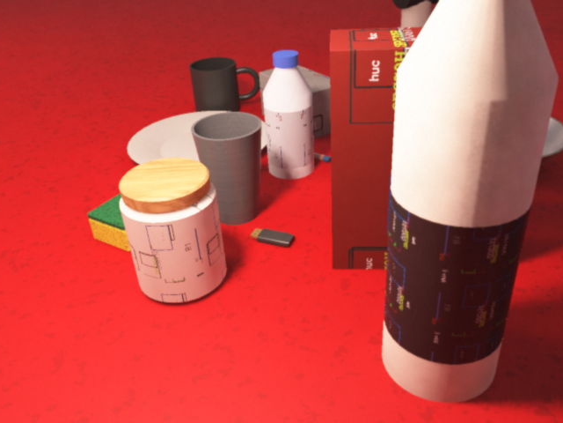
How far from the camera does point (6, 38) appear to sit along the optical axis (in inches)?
56.00

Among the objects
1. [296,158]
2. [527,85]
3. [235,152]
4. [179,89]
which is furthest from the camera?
[179,89]

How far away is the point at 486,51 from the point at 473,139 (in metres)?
0.045

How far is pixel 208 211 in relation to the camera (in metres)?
0.478

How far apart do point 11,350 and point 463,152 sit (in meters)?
0.404

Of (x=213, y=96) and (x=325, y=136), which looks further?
(x=213, y=96)

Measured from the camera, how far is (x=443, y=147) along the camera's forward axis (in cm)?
29.9

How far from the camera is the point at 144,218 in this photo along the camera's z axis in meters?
0.460

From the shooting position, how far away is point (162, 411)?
0.411 metres

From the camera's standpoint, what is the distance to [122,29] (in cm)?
143.5

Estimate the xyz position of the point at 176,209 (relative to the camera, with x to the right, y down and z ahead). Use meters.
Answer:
(-0.087, -0.002, 0.458)

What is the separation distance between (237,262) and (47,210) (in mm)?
269

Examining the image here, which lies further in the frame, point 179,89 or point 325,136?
point 179,89

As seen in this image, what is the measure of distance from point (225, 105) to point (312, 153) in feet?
0.778

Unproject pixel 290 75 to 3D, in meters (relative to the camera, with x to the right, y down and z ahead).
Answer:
(0.011, -0.160, 0.644)

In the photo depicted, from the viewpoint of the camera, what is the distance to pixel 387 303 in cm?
40.1

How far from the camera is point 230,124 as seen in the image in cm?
61.8
